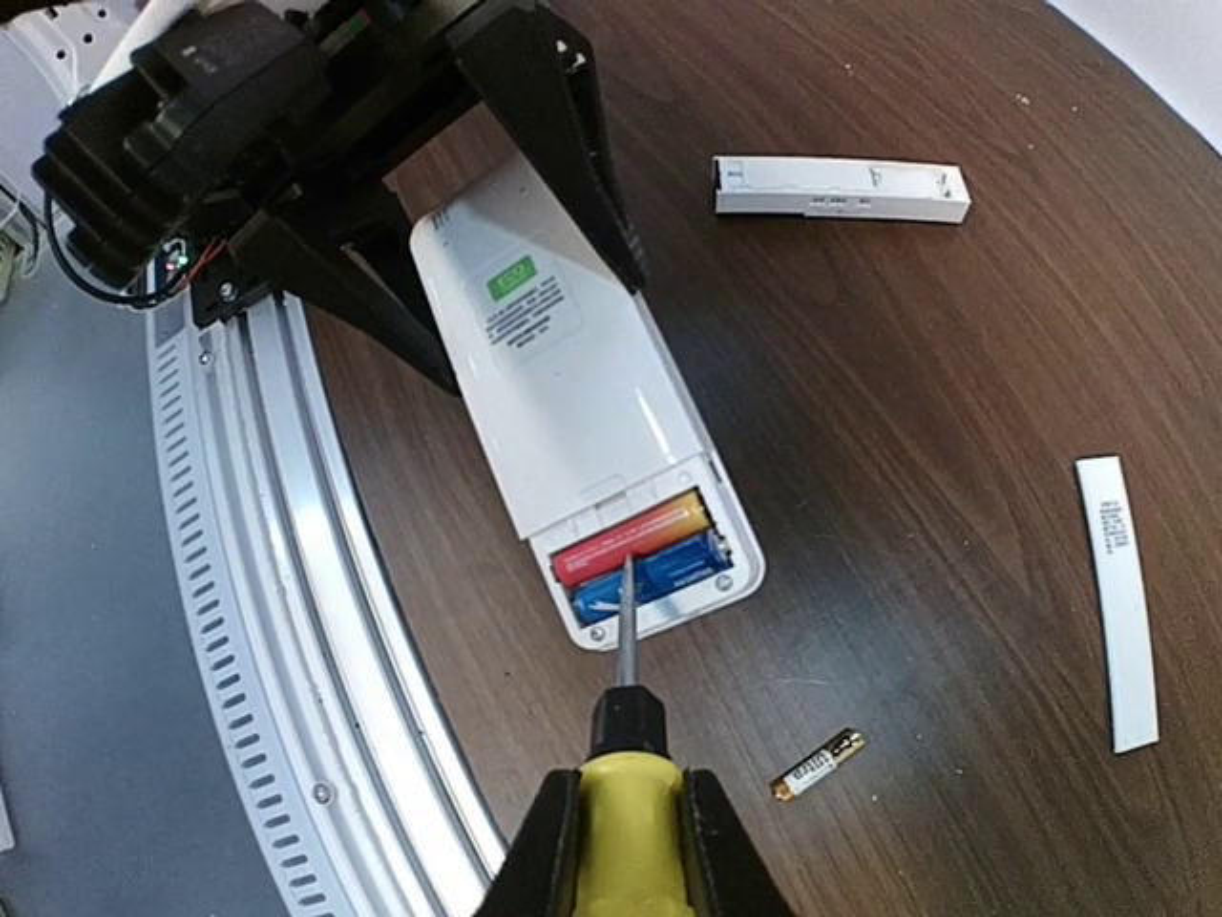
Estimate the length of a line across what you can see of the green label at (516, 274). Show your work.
Real span ≈ 1.4 cm
Endpoints: (491, 292), (534, 263)
Span in pixels = √((534 − 491)² + (292 − 263)²) = 52 px
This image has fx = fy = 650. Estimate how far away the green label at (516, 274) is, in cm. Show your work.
Depth = focal length × real span / span in pixels = 650 × 1.4 / 52 = 17.5 cm
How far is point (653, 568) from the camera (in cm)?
15.6
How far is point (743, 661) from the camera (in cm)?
27.1
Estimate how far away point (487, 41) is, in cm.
11.3
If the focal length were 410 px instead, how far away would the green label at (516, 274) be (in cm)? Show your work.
Depth = focal length × real span / span in pixels = 410 × 1.4 / 52 = 11.0 cm
